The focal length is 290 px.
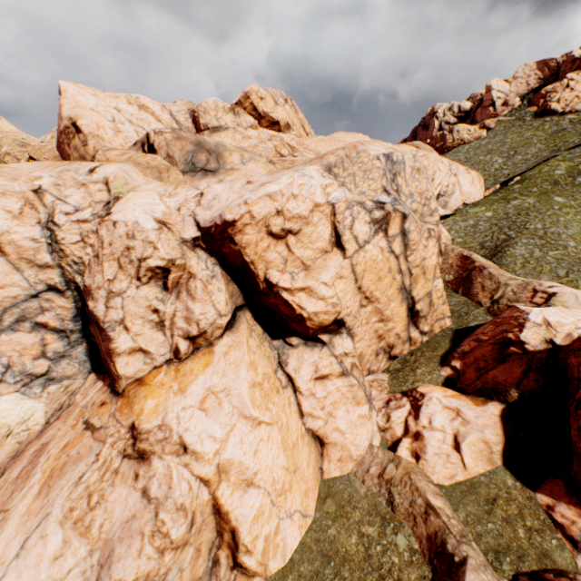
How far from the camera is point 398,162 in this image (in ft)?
68.6

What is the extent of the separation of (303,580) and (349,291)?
43.9 feet

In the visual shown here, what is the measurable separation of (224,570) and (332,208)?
1796 cm

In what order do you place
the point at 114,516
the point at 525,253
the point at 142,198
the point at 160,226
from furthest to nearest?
the point at 525,253
the point at 142,198
the point at 160,226
the point at 114,516

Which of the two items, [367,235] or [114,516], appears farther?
[367,235]

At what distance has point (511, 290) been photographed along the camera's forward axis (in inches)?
946

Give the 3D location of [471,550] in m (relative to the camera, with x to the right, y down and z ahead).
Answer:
(7.16, 10.28, 11.48)

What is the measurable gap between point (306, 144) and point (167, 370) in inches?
1201

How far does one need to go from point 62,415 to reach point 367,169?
24.5m

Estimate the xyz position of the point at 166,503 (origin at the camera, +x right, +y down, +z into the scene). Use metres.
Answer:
(-4.97, 8.53, 11.64)

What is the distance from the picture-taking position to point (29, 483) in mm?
12977

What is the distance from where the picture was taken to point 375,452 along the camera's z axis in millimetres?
15875

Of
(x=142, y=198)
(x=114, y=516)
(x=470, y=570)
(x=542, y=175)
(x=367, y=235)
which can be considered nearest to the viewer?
(x=470, y=570)

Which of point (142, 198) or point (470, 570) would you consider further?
point (142, 198)

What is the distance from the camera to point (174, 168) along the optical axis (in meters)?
24.0

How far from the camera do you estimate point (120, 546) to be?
36.0 ft

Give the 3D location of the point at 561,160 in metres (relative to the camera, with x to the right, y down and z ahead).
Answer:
(37.20, -17.88, 39.88)

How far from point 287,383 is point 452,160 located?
66611 millimetres

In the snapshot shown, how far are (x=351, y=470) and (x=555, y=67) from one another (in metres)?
99.0

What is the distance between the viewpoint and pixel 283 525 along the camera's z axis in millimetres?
13195

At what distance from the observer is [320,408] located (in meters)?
16.7

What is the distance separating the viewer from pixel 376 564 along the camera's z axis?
12023 mm

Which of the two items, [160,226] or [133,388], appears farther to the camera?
[160,226]
